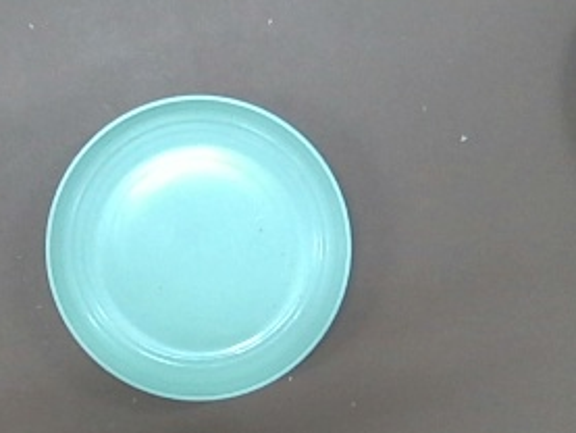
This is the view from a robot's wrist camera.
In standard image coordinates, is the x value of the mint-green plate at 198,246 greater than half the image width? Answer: no
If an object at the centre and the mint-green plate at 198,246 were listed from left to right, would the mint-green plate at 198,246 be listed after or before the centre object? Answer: before
